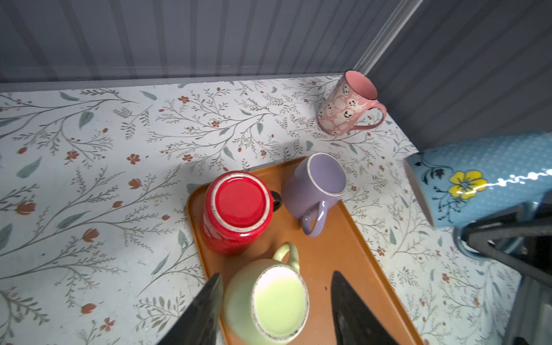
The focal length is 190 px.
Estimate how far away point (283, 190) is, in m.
0.348
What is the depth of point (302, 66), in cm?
58.7
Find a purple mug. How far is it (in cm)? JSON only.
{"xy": [313, 189], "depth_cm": 28.2}
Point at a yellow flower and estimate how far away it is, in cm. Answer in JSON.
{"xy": [468, 182], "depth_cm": 17.8}
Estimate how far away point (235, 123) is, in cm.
39.5
